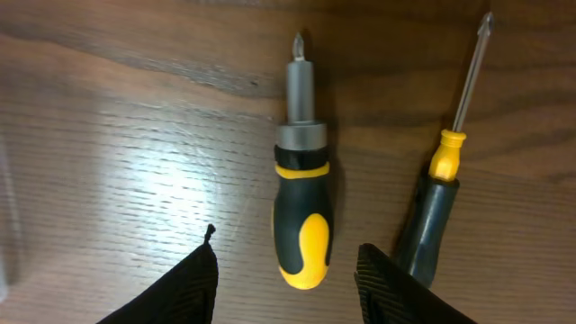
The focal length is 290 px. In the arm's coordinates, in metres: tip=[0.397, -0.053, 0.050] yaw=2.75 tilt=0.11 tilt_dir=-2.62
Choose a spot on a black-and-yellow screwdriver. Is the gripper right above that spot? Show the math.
Black-and-yellow screwdriver: pixel (302, 220)
Spot straight below the gripper: (279, 208)
Offset right in the picture ≈ 0.010 m
Offset up in the picture ≈ -0.003 m
Picture right, in the arm's axes = (cos(yaw), sin(yaw)) = (cos(2.75), sin(2.75)) = (-0.924, 0.382)
Picture up, in the arm's axes = (-sin(yaw), cos(yaw)) = (-0.382, -0.924)
Move = offset right × picture right + offset up × picture up = 0.010 × (-0.924, 0.382) + (-0.003) × (-0.382, -0.924) = (-0.008, 0.007) m
Goal = tip + move = (0.397, -0.053) + (-0.008, 0.007) = (0.389, -0.046) m
Length of the move = √((-0.008)² + 0.007²) = 0.011 m
Lined up (within 0.02 m)? 0.011 < 0.02, so yes
